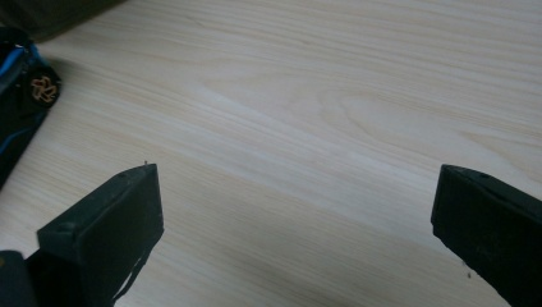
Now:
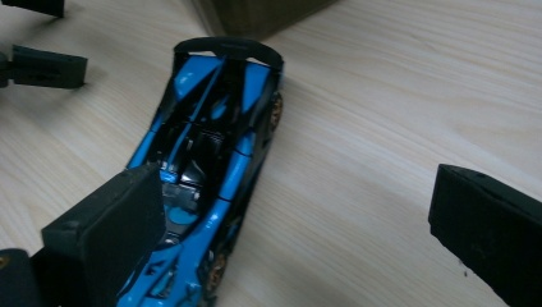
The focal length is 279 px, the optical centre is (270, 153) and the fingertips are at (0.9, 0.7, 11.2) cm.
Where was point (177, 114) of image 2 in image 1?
out of view
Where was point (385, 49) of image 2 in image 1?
[162, 29]
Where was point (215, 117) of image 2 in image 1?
out of view
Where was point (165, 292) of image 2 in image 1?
out of view
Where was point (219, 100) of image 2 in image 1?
out of view
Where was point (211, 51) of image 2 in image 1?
out of view
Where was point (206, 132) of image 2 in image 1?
out of view
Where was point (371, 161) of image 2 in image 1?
[133, 119]
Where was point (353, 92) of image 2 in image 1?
[128, 67]
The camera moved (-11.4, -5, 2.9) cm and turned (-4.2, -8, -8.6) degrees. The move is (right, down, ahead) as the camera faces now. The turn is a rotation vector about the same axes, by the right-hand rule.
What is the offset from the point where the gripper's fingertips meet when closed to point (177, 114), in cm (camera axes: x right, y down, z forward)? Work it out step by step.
Same point in image 1: out of view, so can't triangulate
Depth by eye ≈ 14.7 cm
Right of the camera = (x - centre x) × depth / focal length = (177 - 270) × 14.7 / 279 = -4.9 cm
Down from the camera = (y - centre y) × depth / focal length = (114 - 153) × 14.7 / 279 = -2.1 cm
From the fingertips = (right, down, depth) - fingertips = (-4.9, -2.1, 14.7) - (0.9, 0.7, 11.2) = (-5.8, -2.8, 3.5) cm
Would the fingertips close on that exact spot? no
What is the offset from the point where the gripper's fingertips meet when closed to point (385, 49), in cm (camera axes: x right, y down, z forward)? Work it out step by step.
Same point in image 1: (162, 29)
Lens distortion: small
Without the rotation = (162, 29) rotated by (4.2, 8, 8.6) degrees = (222, -3)
Parallax in x = 222 - 385 = -163 px
Pixels from centre = 222 - 270 = -48 px
Depth = (focal length × move right - pixels from centre × move ahead) / parallax = (279 × (-11.4) - (-48) × 2.9) / (-163) = (-3180.6 - (-139.2)) / (-163) = -3041.4 / (-163) = 18.7 cm
Right of the camera = (x - centre x) × depth / focal length = (385 - 270) × 18.7 / 279 = 7.7 cm
Down from the camera = (y - centre y) × depth / focal length = (49 - 153) × 18.7 / 279 = -7.0 cm
From the fingertips = (right, down, depth) - fingertips = (7.7, -7.0, 18.7) - (0.9, 0.7, 11.2) = (6.8, -7.7, 7.5) cm
Would the fingertips close on that exact spot? no
